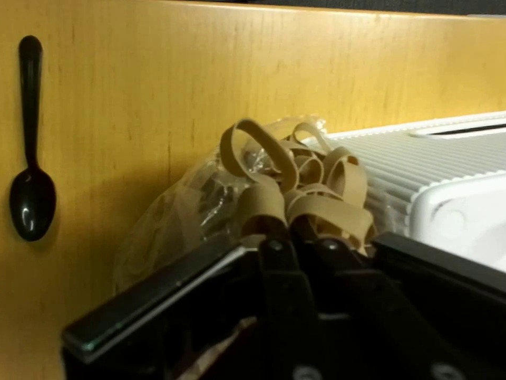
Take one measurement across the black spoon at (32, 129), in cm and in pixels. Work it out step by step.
Real size ≈ 15.5 cm
Endpoints: (32, 36), (32, 241)
Size in pixels = 241 - 36 = 205 px
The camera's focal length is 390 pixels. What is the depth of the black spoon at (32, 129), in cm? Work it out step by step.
Distance = focal length · real size / size in pixels = 390 · 15.5 / 205 = 29.5 cm
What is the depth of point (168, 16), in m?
0.299
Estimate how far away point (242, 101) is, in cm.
32.0
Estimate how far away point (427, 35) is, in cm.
33.2
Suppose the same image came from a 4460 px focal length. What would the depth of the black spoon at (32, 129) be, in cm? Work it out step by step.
Distance = focal length · real size / size in pixels = 4460 · 15.5 / 205 = 337.2 cm
